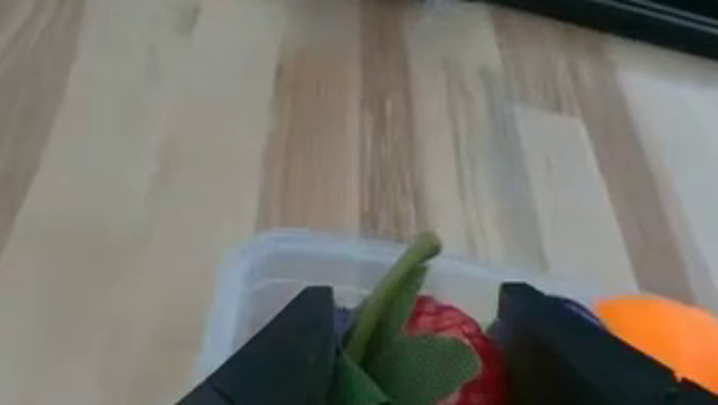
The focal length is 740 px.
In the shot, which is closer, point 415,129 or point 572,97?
point 415,129

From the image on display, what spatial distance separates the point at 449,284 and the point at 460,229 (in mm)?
102

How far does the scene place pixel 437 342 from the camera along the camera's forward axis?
3.59 inches

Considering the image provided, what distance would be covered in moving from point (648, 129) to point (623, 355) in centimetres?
38.8

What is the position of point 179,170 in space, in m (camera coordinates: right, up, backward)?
(-0.075, 0.013, -0.310)

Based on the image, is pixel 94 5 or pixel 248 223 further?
pixel 94 5

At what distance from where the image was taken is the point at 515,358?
9.5 cm

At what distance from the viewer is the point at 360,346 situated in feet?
0.293

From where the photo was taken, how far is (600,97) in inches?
17.56

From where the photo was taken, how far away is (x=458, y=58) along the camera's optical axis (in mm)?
431

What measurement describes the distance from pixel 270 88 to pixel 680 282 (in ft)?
0.708

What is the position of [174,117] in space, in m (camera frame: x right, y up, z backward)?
(-0.082, 0.038, -0.330)

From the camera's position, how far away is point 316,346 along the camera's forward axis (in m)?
0.085

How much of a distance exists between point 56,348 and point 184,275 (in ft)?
0.171

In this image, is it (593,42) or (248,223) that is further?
(593,42)

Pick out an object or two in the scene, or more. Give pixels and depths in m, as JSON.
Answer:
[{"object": "leafy cap", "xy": [394, 351], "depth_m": 0.089}]

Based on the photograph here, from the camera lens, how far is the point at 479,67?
16.94 inches

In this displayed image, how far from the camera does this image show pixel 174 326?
25.9 centimetres
